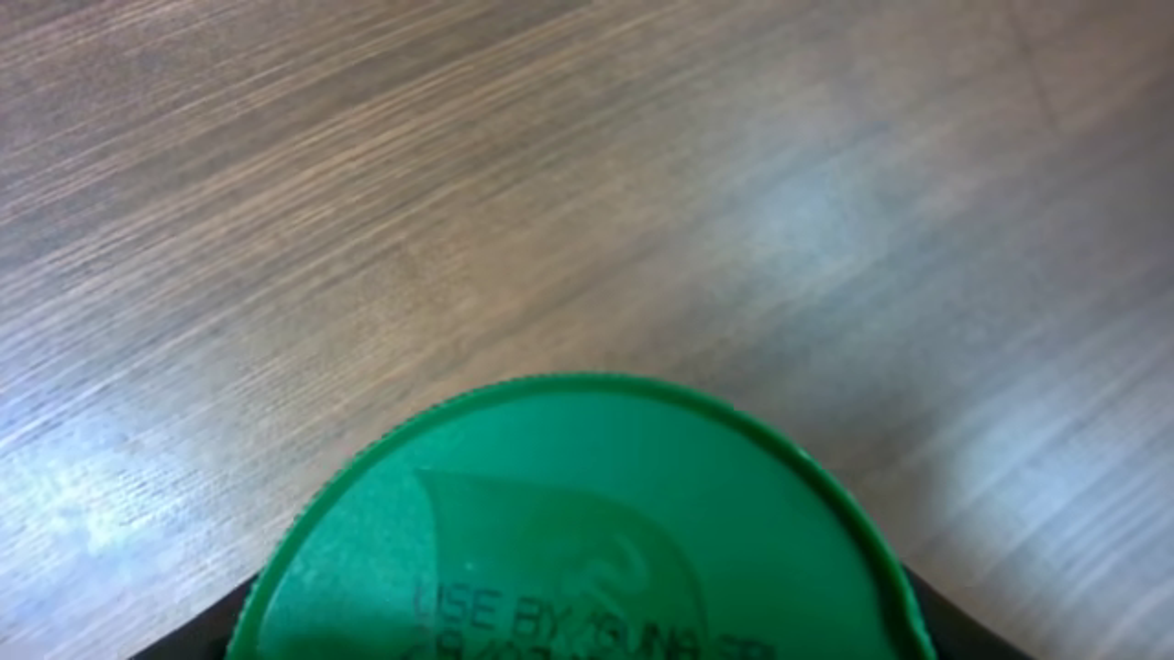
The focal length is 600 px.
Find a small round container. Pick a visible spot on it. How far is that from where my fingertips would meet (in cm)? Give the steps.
Where the fingertips would meet: pixel (582, 541), depth: about 9.5 cm
Small round container: pixel (580, 519), depth: about 5.9 cm
Forward = object depth - fingertip depth = 5.9 - 9.5 = -3.6 cm
Right of the fingertips: about 0.0 cm
Down from the fingertips: about -1.5 cm
Total distance = sqrt(forward^2 + right^2 + down^2) = sqrt((-3.6)^2 + 0.0^2 + (-1.5)^2) = 3.9 cm
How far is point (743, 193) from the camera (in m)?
0.251
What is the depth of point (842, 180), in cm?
26.2
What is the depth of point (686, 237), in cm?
24.4
